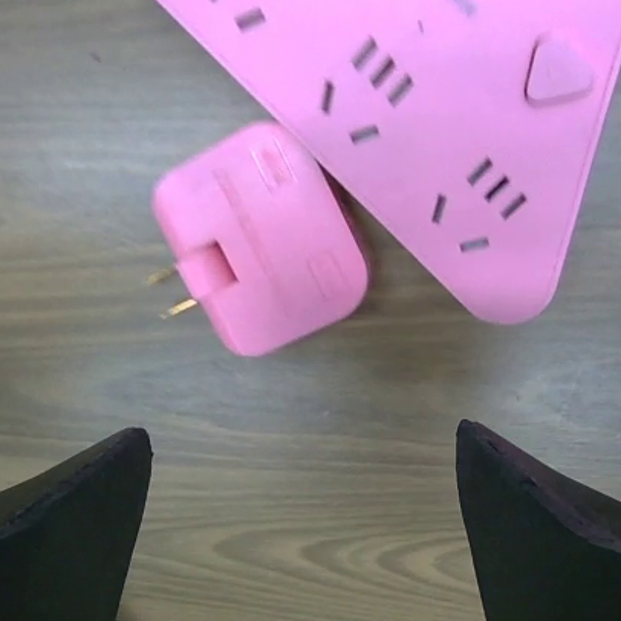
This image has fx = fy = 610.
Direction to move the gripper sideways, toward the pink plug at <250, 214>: left.
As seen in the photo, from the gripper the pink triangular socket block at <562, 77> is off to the right.
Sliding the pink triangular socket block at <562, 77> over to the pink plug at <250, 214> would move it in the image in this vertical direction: down.
